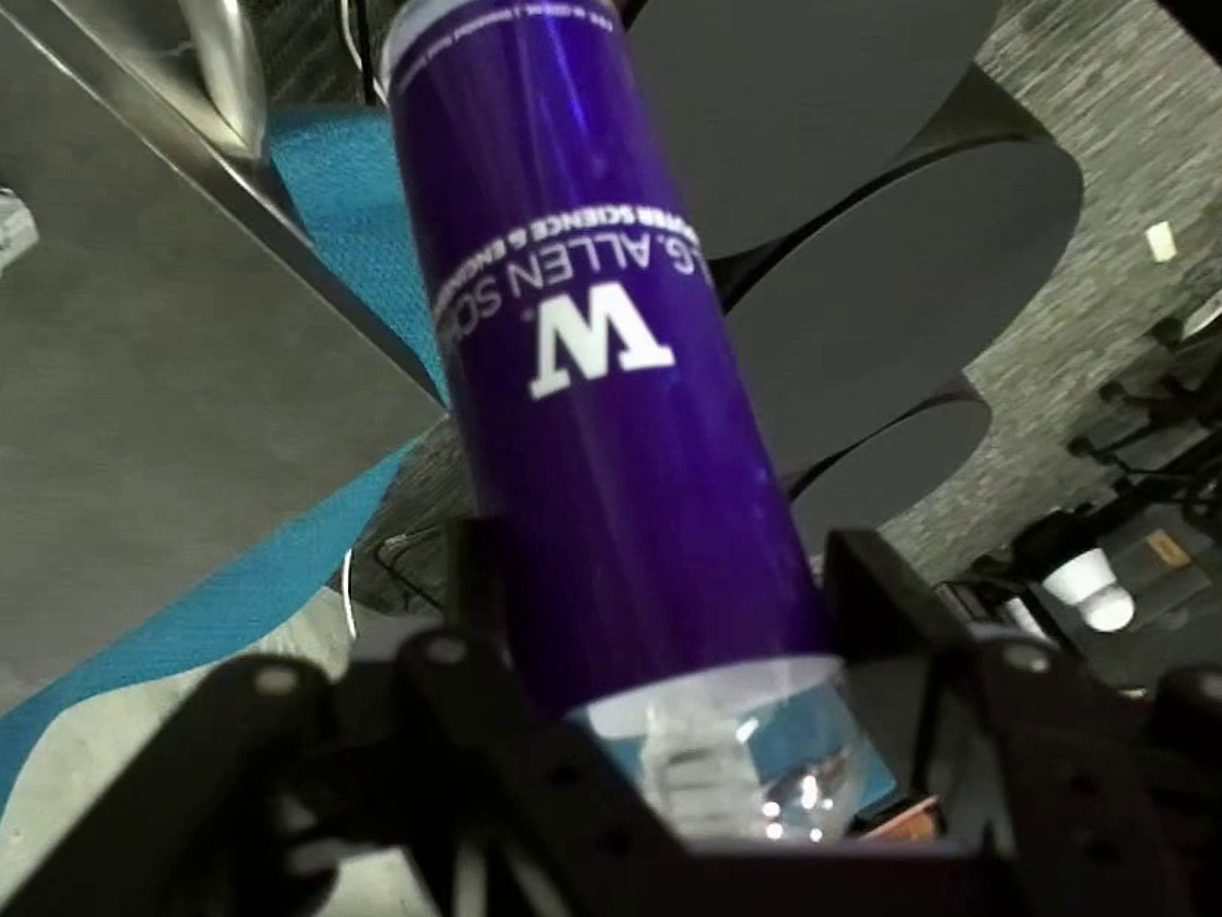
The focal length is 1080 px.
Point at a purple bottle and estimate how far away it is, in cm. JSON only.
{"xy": [664, 622], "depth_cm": 13.7}
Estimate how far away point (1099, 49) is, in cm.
224.4
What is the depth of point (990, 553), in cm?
512.9
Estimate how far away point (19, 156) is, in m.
0.300
